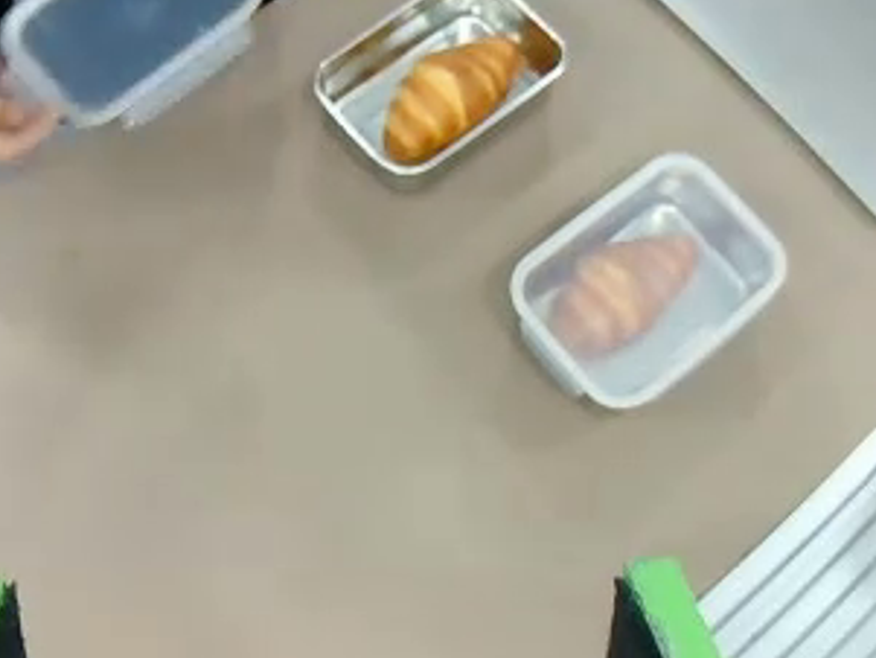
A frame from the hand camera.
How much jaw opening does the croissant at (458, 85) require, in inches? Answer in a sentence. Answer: Edge to edge, the croissant at (458, 85) spans 2.6 in.
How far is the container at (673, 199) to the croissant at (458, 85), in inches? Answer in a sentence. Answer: The direct distance between the container at (673, 199) and the croissant at (458, 85) works out to 7.5 in.
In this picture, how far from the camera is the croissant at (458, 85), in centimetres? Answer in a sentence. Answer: The croissant at (458, 85) is at a depth of 80.6 cm.
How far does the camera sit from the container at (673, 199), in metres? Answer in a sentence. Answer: In this image, the depth of the container at (673, 199) is roughly 0.787 m.
